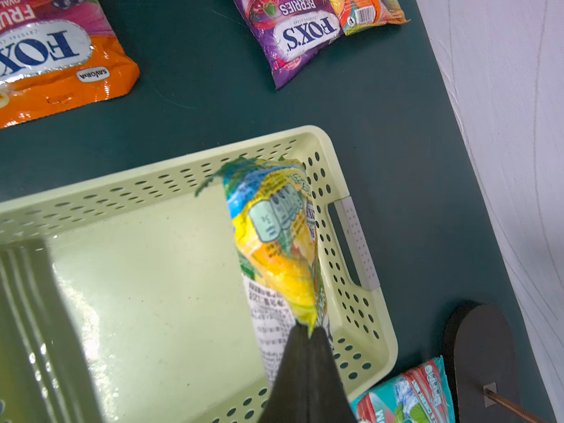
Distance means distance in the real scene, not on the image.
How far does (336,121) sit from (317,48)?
0.279ft

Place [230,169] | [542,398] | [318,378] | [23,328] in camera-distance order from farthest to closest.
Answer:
1. [542,398]
2. [23,328]
3. [230,169]
4. [318,378]

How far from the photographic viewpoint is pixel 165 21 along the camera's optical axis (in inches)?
10.44

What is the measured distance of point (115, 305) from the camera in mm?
230

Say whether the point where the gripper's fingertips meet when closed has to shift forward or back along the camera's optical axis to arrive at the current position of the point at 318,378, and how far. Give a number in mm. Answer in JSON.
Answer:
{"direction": "back", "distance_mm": 29}

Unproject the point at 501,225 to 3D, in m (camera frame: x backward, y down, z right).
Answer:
(-0.360, 0.022, 0.362)

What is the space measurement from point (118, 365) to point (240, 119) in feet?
0.822

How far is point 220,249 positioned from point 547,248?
17.89 inches

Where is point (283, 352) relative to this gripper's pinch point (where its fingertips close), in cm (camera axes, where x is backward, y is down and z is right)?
(1.8, -0.6, -0.9)

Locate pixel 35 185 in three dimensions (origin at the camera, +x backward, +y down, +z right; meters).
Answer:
(-0.227, -0.022, -0.213)

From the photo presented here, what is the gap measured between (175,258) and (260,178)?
0.640 ft

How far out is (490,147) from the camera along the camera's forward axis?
0.343 meters

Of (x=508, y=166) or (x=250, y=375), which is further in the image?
(x=508, y=166)

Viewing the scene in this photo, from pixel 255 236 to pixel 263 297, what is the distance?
20mm

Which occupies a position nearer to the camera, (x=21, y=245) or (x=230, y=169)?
(x=230, y=169)

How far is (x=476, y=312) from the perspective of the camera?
1.029 feet

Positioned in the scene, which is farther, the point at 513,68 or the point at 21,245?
the point at 513,68

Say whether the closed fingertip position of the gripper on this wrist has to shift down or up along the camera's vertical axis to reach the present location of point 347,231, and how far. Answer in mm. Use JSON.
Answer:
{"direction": "up", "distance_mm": 31}

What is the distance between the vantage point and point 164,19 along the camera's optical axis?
265 millimetres

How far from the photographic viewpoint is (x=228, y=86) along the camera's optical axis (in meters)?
0.278

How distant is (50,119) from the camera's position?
0.233m

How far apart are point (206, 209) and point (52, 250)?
0.127 m

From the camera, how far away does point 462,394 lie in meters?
0.294

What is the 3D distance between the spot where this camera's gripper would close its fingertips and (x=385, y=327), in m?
0.153

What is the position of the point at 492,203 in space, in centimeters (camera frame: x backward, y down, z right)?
(-36.4, -1.2, 35.0)

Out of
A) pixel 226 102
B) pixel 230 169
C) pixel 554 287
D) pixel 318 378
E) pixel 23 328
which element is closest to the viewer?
pixel 318 378

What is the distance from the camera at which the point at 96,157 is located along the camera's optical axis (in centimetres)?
23.9
